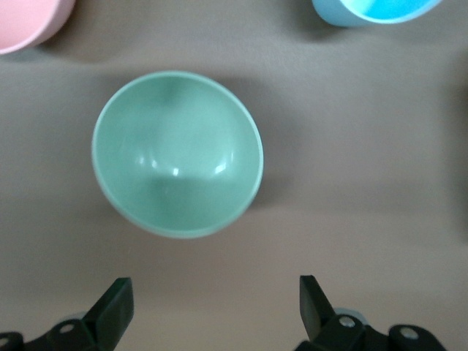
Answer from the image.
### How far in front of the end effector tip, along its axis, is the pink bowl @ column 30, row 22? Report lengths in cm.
approx. 9.0 centimeters

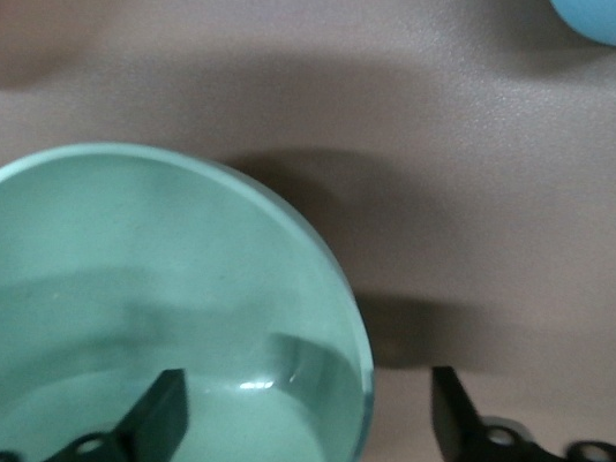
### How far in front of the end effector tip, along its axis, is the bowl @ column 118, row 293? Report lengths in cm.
approx. 1.4 centimeters

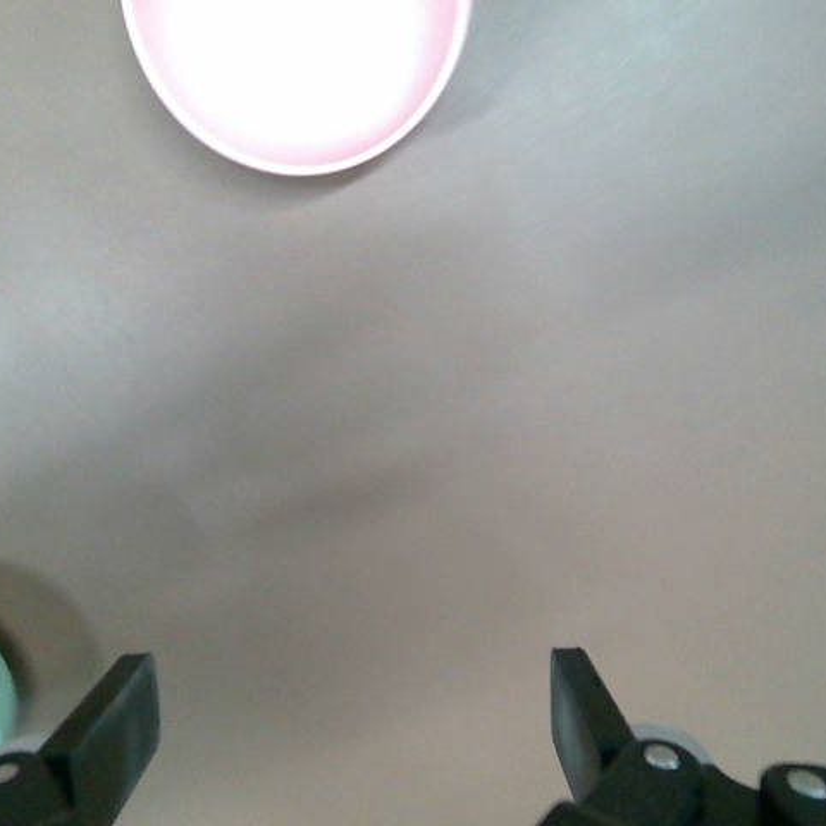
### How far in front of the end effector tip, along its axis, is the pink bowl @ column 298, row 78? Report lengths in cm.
approx. 16.7 centimeters

